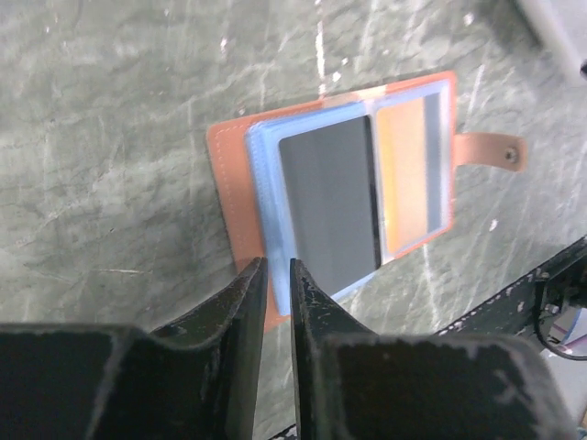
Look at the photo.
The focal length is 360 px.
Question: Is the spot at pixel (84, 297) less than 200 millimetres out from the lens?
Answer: Yes

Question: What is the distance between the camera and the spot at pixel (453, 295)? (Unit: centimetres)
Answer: Roughly 28.6 centimetres

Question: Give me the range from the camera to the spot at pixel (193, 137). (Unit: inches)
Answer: Roughly 5.6 inches

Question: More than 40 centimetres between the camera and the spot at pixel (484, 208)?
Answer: No

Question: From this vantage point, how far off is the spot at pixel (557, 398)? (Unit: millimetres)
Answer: Roughly 31 millimetres

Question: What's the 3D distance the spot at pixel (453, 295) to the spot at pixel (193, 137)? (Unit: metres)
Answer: Roughly 0.240 metres

